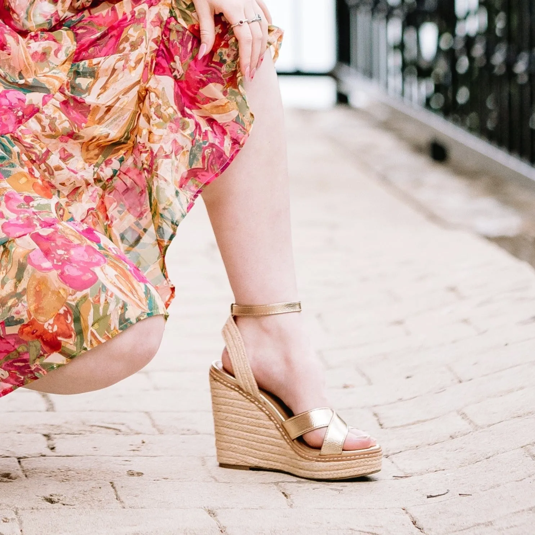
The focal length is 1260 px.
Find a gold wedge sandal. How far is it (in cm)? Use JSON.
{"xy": [274, 422], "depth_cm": 163.8}
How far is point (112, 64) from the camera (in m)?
1.526
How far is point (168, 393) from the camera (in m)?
2.001
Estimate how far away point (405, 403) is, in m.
1.921
